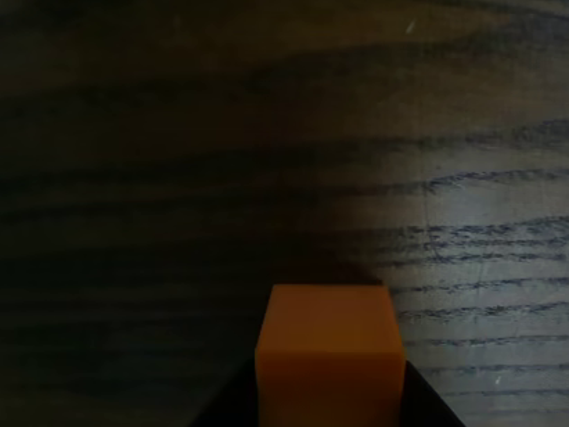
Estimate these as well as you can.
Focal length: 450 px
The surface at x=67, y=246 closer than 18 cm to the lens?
Yes
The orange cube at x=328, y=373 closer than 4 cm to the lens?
No
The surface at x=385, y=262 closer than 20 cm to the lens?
Yes
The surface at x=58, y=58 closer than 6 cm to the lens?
No
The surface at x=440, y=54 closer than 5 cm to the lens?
No
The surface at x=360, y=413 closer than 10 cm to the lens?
Yes
